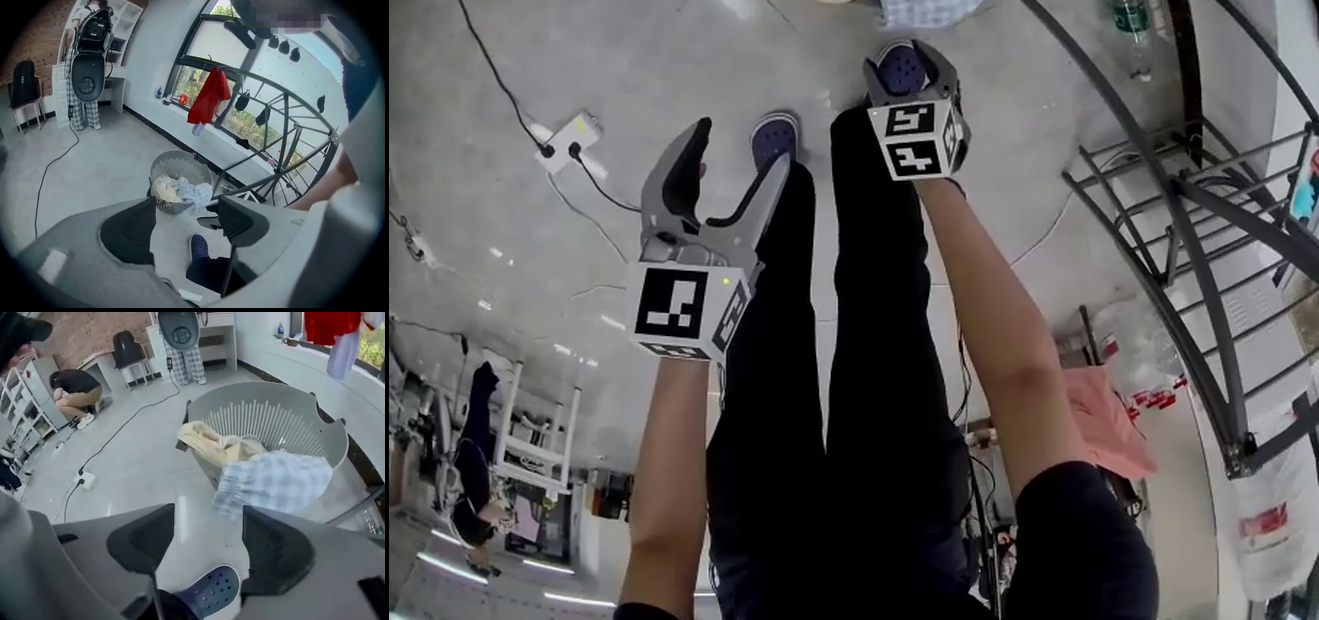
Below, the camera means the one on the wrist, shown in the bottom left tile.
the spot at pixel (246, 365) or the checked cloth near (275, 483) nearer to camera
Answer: checked cloth near (275, 483)
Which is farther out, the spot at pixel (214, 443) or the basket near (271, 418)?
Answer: basket near (271, 418)
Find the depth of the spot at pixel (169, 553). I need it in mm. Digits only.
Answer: 363
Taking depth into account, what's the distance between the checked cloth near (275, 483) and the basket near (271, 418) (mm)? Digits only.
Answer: 335
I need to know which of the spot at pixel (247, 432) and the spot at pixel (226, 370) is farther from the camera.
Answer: spot at pixel (226, 370)
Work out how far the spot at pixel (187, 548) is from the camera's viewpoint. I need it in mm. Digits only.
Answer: 360
